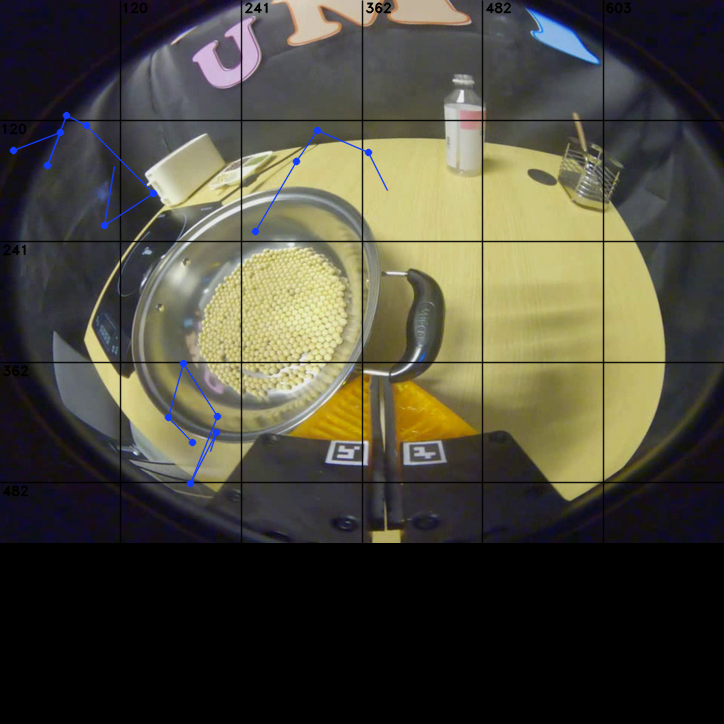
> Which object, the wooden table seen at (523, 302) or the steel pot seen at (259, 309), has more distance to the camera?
steel pot
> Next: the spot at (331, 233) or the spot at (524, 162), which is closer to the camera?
spot at (331, 233)
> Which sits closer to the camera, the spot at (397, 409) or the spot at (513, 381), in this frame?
spot at (397, 409)
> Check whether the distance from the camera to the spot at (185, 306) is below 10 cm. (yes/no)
No
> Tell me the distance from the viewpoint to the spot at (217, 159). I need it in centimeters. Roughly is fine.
59
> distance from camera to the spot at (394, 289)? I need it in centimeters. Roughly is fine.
24
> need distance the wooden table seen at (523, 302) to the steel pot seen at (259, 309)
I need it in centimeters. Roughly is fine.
27
